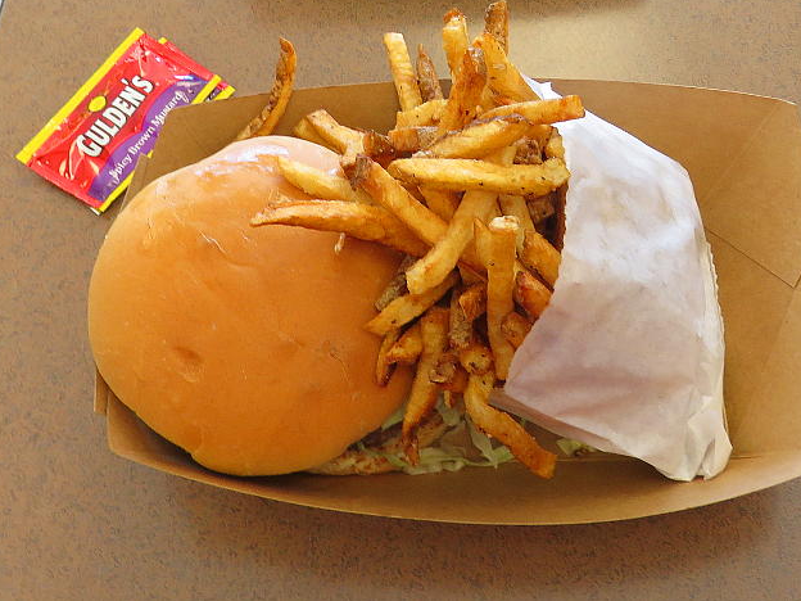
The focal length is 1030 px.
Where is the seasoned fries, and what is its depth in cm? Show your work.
Position in the image: (448, 233)
Endpoints: (421, 468), (452, 13)
Size in the image = √((452 − 421)² + (468 − 13)²) = 456 px
Actual size ≈ 14.3 cm
Depth = focal length × actual size ÷ size in the image = 1030 × 14.3 ÷ 456 = 32.3 cm
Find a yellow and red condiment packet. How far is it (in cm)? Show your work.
Position in the image: (117, 118)
Endpoints: (50, 180), (189, 57)
Size in the image = √((189 − 50)² + (180 − 57)²) = 186 px
Actual size ≈ 7.5 cm
Depth = focal length × actual size ÷ size in the image = 1030 × 7.5 ÷ 186 = 41.5 cm
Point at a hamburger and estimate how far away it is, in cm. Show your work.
Position in the image: (240, 319)
Endpoints: (158, 180), (325, 460)
Size in the image = √((325 − 158)² + (460 − 180)²) = 326 px
Actual size ≈ 10.5 cm
Depth = focal length × actual size ÷ size in the image = 1030 × 10.5 ÷ 326 = 33.2 cm
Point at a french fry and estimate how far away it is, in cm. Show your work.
Position in the image: (482, 176)
Endpoints: (389, 171), (566, 179)
Size in the image = √((566 − 389)² + (179 − 171)²) = 177 px
Actual size ≈ 5.3 cm
Depth = focal length × actual size ÷ size in the image = 1030 × 5.3 ÷ 177 = 30.8 cm
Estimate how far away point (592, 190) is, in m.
0.325
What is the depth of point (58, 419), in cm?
37.3
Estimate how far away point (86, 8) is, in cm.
44.6
